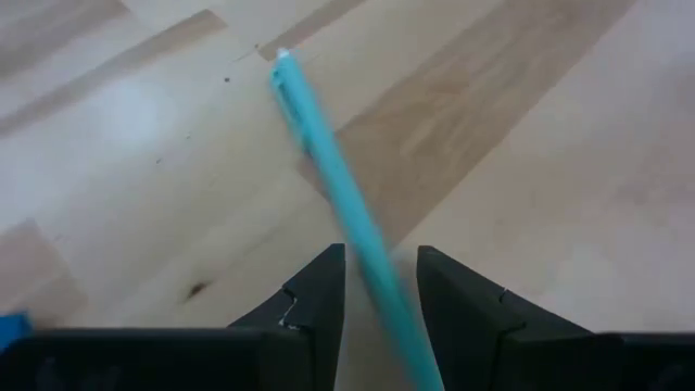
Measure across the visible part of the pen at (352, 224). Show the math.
True size: about 1.1 cm
Edge pixels: (342, 229), (372, 215)
Size in pixels = sqrt((372 - 342)^2 + (229 - 215)^2) = 33 px
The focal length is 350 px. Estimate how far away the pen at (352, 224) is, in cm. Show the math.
Depth = focal length * true size / size in pixels = 350 * 1.1 / 33 = 11.7 cm
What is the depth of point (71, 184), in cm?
11.9
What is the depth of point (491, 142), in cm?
13.7
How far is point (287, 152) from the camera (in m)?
0.129
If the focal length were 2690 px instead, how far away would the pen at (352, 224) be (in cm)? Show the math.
Depth = focal length * true size / size in pixels = 2690 * 1.1 / 33 = 89.7 cm
